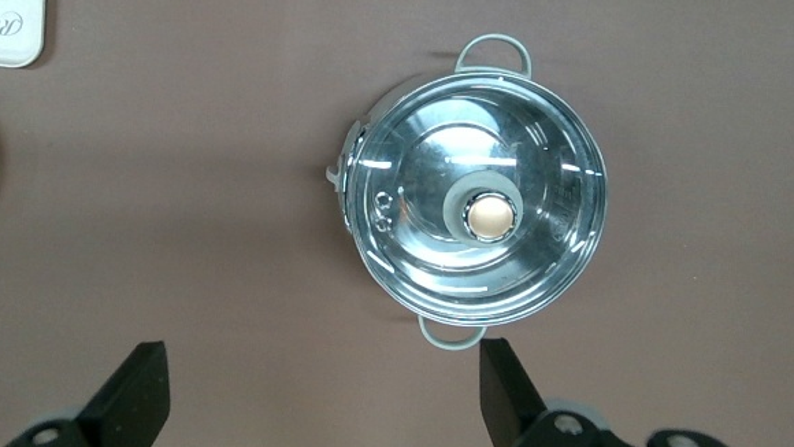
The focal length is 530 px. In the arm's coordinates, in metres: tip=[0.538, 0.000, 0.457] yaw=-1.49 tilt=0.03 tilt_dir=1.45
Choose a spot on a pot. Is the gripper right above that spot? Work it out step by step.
Pot: pixel (518, 167)
Going straight down, the gripper lands at: (353, 179)
Offset right in the picture ≈ 0.170 m
Offset up in the picture ≈ 0.001 m
Picture right, in the arm's axes = (cos(yaw), sin(yaw)) = (cos(-1.49), sin(-1.49)) = (0.081, -0.997)
Picture up, in the arm's axes = (-sin(yaw), cos(yaw)) = (0.997, 0.081)
Move = offset right × picture right + offset up × picture up = 0.170 × (0.081, -0.997) + 0.001 × (0.997, 0.081) = (0.015, -0.169) m
New position = tip + move = (0.538, 0.000) + (0.015, -0.169) = (0.553, -0.169) m
Distance to move = √(0.015² + (-0.169)²) = 0.170 m
Lined up (within 0.02 m)? 0.170 ≥ 0.02, so no
